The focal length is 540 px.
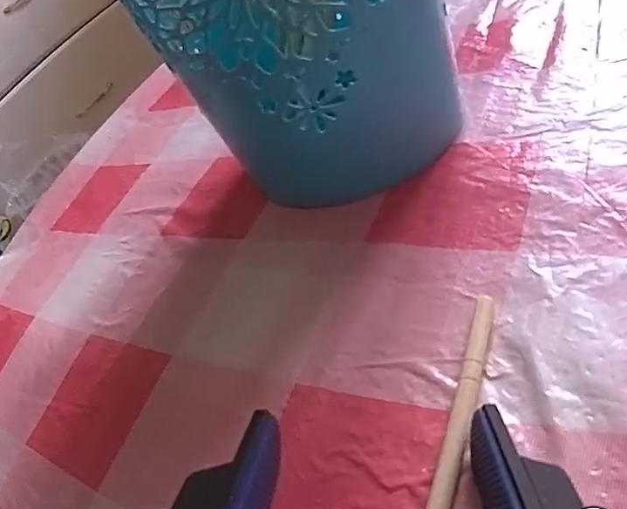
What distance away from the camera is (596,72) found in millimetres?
204

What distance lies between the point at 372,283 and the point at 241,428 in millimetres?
62

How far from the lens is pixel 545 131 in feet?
0.627

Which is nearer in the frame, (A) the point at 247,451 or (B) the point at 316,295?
(A) the point at 247,451

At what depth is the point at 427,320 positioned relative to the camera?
6.08 inches

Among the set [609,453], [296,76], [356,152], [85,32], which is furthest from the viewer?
[85,32]

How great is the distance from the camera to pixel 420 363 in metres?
0.144

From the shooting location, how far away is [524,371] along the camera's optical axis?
0.422ft

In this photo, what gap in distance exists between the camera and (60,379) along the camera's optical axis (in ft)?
0.680

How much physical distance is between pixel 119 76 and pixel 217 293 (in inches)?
51.59

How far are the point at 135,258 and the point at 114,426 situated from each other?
9.1 centimetres

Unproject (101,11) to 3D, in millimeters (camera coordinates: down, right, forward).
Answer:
(-644, -574, 1239)

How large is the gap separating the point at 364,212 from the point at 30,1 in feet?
4.138

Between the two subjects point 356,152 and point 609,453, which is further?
point 356,152

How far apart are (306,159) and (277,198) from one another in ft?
0.107

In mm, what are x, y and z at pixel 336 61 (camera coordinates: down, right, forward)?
(-62, 6, 165)

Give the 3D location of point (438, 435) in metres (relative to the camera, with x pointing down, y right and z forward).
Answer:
(0.046, 0.031, 0.127)

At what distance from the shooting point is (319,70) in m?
0.166

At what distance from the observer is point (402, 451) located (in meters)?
0.128

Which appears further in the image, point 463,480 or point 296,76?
point 296,76

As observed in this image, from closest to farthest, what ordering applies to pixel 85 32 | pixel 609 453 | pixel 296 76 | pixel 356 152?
pixel 609 453 < pixel 296 76 < pixel 356 152 < pixel 85 32

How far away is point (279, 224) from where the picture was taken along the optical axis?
0.216m

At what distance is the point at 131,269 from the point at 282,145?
0.327ft
